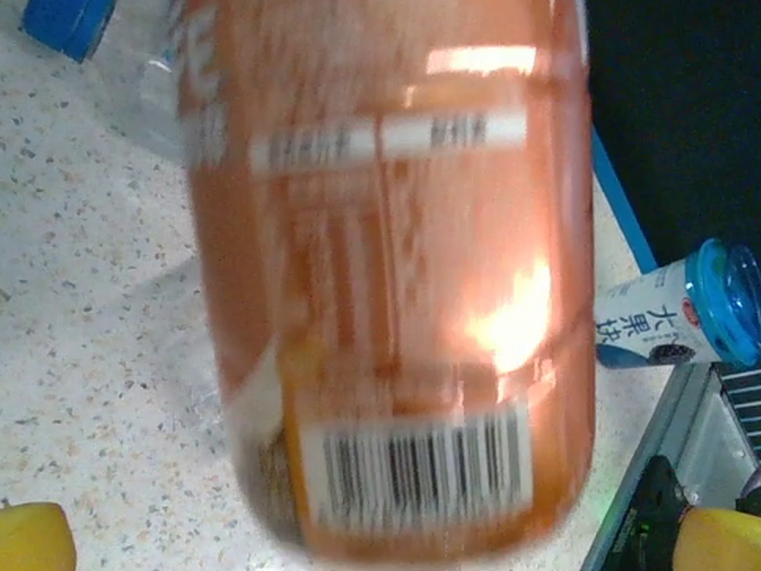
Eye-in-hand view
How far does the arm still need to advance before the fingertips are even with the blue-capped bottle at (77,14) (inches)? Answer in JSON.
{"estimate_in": 6.6}
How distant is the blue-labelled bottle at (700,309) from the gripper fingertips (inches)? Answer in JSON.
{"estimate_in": 15.0}
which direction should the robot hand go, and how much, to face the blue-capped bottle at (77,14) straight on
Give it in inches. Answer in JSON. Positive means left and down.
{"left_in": 4.1, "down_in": -2.8}
